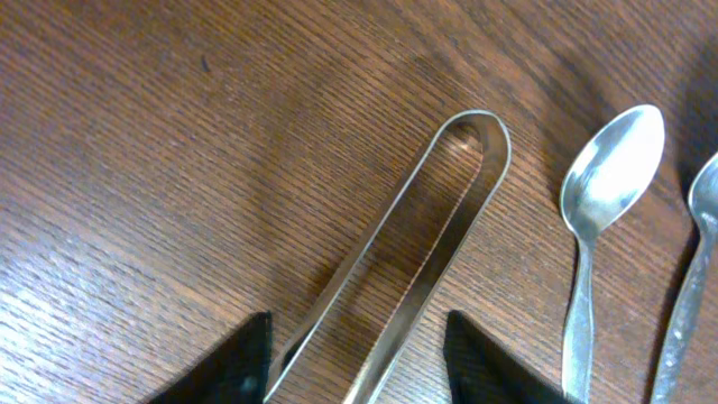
Query: Lateral offset direction of the metal handle at (x=579, y=319) relative to the TCP: left or right?
A. left
B. right
Result: B
Query: From the wrist camera view, how far is the metal utensil at (x=491, y=135) from the fingertips?
A. 3 centimeters
B. 4 centimeters
C. 7 centimeters
D. 2 centimeters
Result: C
Query: Give the two-axis move, ignoring depth, that centers the gripper on the spoon at (x=611, y=172).
A. 8 centimeters left, 3 centimeters up
B. 8 centimeters right, 3 centimeters down
C. 8 centimeters right, 3 centimeters up
D. 8 centimeters left, 3 centimeters down
Result: C
